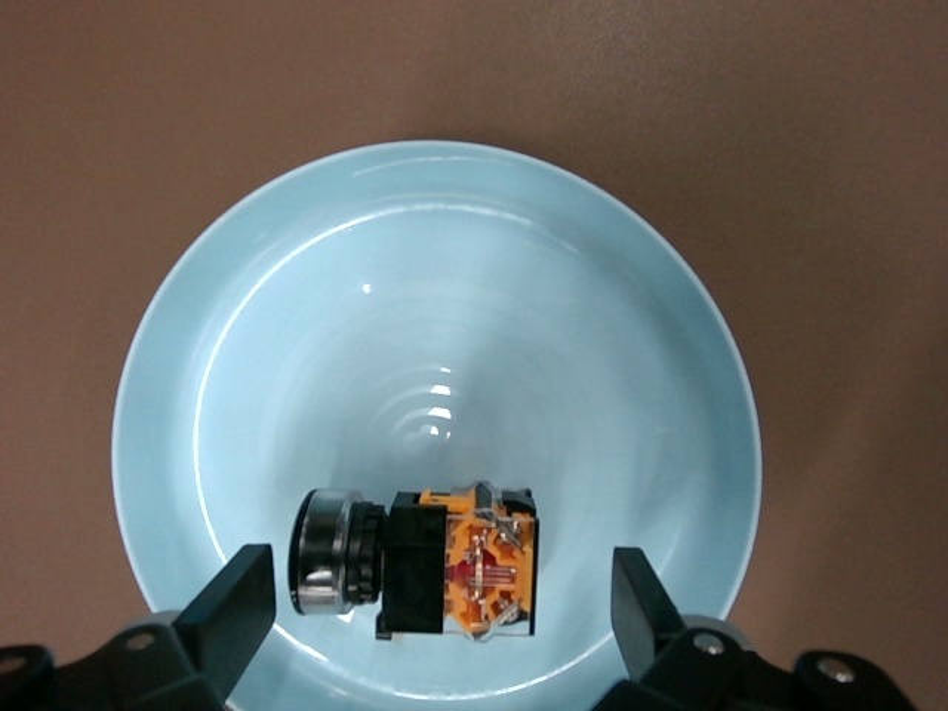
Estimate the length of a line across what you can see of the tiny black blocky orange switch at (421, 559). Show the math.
Real span ≈ 6.5 cm
Opposite edges: (291, 555), (537, 563)
Span in the image = sqrt((537 - 291)^2 + (563 - 555)^2) = 246 px
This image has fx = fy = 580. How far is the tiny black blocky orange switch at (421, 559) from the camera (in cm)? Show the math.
Distance from the camera = focal length * real span / span in the image = 580 * 6.5 / 246 = 15.3 cm
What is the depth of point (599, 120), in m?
0.173
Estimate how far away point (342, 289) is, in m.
0.174
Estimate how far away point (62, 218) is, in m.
0.185
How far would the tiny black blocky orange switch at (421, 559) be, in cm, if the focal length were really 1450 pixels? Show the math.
Distance from the camera = focal length * real span / span in the image = 1450 * 6.5 / 246 = 38.3 cm
